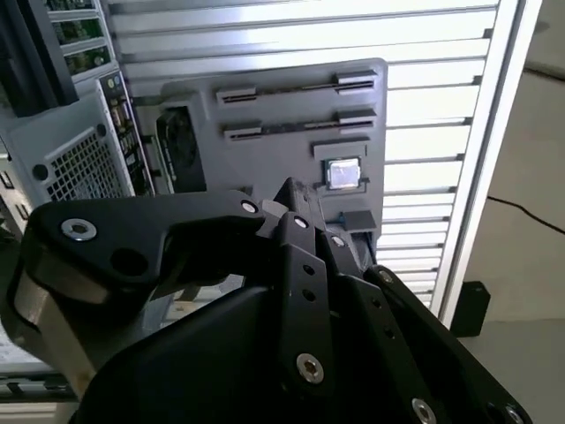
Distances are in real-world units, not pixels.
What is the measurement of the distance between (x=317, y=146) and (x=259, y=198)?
89 millimetres

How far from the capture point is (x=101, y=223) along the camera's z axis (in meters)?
0.07

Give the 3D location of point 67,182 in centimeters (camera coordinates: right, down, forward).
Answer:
(-15.0, -2.0, 24.3)

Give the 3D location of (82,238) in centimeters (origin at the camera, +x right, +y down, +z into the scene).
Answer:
(-3.9, 0.5, 6.7)

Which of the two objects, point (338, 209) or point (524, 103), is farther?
point (524, 103)

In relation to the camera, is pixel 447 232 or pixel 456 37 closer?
pixel 456 37

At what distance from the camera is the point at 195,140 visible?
332mm

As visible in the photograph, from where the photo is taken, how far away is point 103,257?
0.07 metres

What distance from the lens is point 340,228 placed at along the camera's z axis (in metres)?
0.39

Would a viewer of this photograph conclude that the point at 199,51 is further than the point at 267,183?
No

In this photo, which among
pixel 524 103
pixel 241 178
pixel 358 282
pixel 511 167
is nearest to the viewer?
pixel 358 282

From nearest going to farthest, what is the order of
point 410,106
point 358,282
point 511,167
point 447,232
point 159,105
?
point 358,282 < point 159,105 < point 410,106 < point 447,232 < point 511,167

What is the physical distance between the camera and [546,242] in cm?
147.3

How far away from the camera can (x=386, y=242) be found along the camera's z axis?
0.44 m

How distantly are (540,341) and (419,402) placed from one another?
7.096 feet

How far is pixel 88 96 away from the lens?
0.27m

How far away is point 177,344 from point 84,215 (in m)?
0.03

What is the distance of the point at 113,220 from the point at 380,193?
1.145 ft

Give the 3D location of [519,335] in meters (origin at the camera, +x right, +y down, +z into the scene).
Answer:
(1.213, 0.631, 1.761)

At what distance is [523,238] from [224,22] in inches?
63.19

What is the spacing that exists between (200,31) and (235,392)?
32.3cm

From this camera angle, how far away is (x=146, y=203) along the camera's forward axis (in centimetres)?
8.7

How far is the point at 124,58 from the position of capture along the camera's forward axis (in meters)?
0.32
